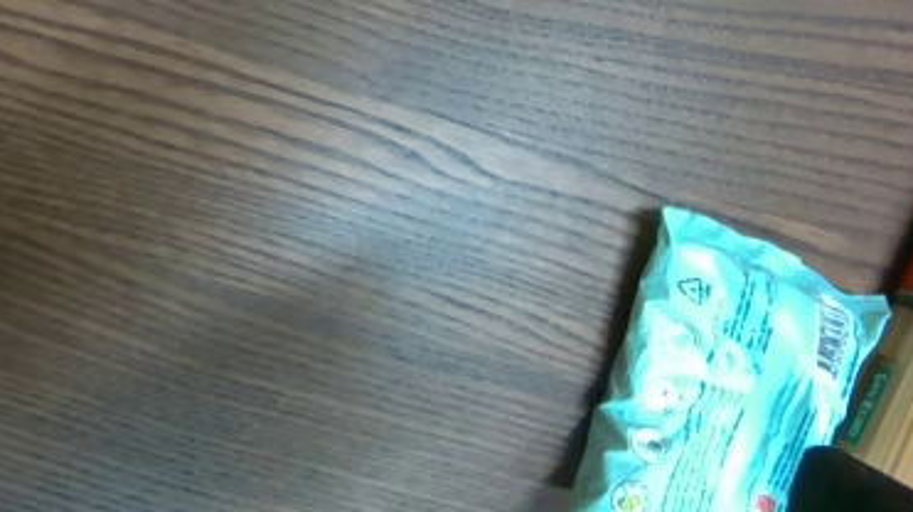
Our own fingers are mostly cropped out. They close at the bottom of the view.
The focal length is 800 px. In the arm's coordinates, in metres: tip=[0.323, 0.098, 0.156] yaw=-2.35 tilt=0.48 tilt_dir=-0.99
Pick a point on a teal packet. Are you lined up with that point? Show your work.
Teal packet: at (749, 338)
Where the gripper would land: (299, 316)
Gap right in the picture ~ 0.139 m
Gap up in the picture ~ -0.004 m
Picture right, in the arm's axes = (cos(yaw), sin(yaw)) = (cos(-2.35), sin(-2.35)) = (-0.703, -0.711)
Picture up, in the arm's axes = (-sin(yaw), cos(yaw)) = (0.711, -0.703)
Move = gap right * picture right + gap up * picture up = 0.139 * (-0.703, -0.711) + (-0.004) * (0.711, -0.703) = (-0.101, -0.096) m
New position = tip + move = (0.323, 0.098) + (-0.101, -0.096) = (0.222, 0.002) m
Distance to move = sqrt((-0.101)**2 + (-0.096)**2) = 0.139 m
Lined up (within 0.02 m)? 0.139 >= 0.02, so no
